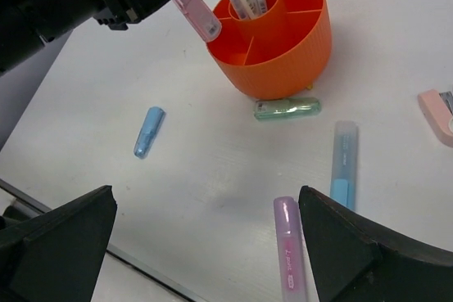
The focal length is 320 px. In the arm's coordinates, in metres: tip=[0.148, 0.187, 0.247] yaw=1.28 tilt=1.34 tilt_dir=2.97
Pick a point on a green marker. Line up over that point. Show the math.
Green marker: pixel (287, 107)
Going straight down, the gripper lands at: (314, 258)
Error right in the image ~ -0.009 m
Error up in the image ~ 0.185 m
Image right, in the arm's axes = (cos(yaw), sin(yaw)) = (cos(1.28), sin(1.28)) = (0.287, 0.958)
Image up, in the arm's axes = (-sin(yaw), cos(yaw)) = (-0.958, 0.287)
Move = error right * image right + error up * image up = -0.009 * (0.287, 0.958) + 0.185 * (-0.958, 0.287) = (-0.180, 0.044) m
New position = tip + move = (0.148, 0.187) + (-0.180, 0.044) = (-0.032, 0.231) m
Length of the move = sqrt((-0.180)**2 + 0.044**2) = 0.185 m
Lined up before moving (within 0.02 m)? 0.185 >= 0.02, so no
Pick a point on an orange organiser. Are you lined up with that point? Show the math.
Orange organiser: pixel (277, 62)
Going straight down, the gripper lands at: (314, 258)
Error right in the image ~ 0.003 m
Error up in the image ~ 0.193 m
Image right, in the arm's axes = (cos(yaw), sin(yaw)) = (cos(1.28), sin(1.28)) = (0.287, 0.958)
Image up, in the arm's axes = (-sin(yaw), cos(yaw)) = (-0.958, 0.287)
Move = error right * image right + error up * image up = 0.003 * (0.287, 0.958) + 0.193 * (-0.958, 0.287) = (-0.184, 0.058) m
New position = tip + move = (0.148, 0.187) + (-0.184, 0.058) = (-0.036, 0.245) m
Length of the move = sqrt((-0.184)**2 + 0.058**2) = 0.193 m
Lined up (within 0.02 m)? 0.193 >= 0.02, so no
